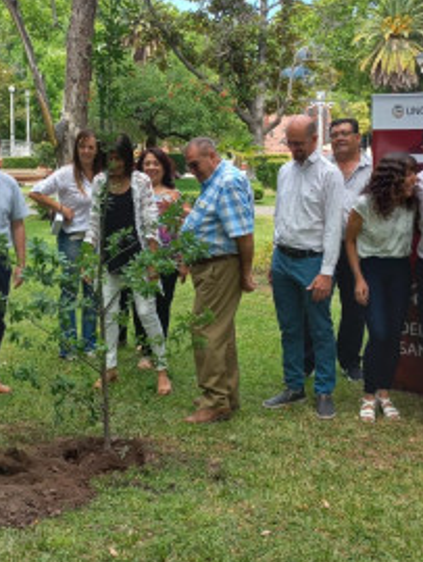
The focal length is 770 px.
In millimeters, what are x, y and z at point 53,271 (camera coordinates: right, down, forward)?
(-864, -53, 4156)

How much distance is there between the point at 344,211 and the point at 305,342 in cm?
101

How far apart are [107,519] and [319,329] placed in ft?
7.23

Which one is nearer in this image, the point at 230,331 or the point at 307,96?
the point at 230,331

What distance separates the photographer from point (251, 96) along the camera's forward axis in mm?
14449

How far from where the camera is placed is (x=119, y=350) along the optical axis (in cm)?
704

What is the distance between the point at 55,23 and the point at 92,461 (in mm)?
6610

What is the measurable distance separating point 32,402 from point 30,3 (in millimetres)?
40981

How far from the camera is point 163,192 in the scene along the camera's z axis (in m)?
6.36

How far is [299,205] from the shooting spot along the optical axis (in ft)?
17.3

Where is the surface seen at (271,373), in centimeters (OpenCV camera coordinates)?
(48, 74, 645)

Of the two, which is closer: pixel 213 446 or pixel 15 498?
pixel 15 498

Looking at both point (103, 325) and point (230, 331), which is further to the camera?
point (230, 331)

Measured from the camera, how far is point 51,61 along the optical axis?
42161mm

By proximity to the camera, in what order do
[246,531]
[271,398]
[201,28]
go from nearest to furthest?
[246,531] < [271,398] < [201,28]

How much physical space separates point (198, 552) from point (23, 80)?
1867 inches

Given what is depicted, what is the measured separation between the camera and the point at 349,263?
558 centimetres

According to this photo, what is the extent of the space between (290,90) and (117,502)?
1239 cm

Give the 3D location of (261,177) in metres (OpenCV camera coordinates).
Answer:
(1.90, -4.04, 30.18)

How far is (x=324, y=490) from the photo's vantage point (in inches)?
163

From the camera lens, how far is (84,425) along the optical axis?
4981 mm

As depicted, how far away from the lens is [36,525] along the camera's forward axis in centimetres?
361

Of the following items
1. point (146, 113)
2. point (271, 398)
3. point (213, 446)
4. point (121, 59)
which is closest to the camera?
point (213, 446)
